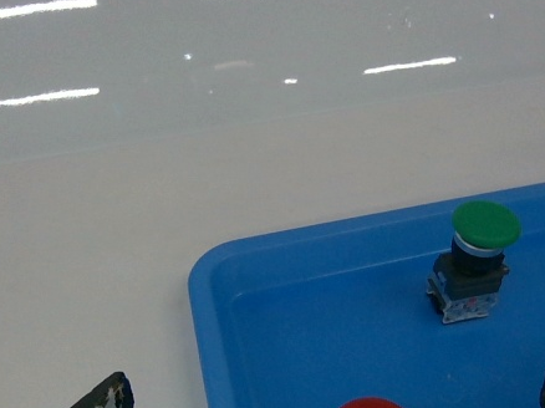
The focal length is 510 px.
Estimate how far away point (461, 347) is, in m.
0.312
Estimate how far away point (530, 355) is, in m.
0.309
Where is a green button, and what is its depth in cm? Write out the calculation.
Position in the image: (484, 224)
Edges: (453, 224), (519, 224)
Size in the image = 519 - 453 = 66 px
Physical size: about 3.7 cm
Depth = focal length * physical size / size in the image = 510 * 3.7 / 66 = 28.6 cm
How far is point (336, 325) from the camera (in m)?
0.326
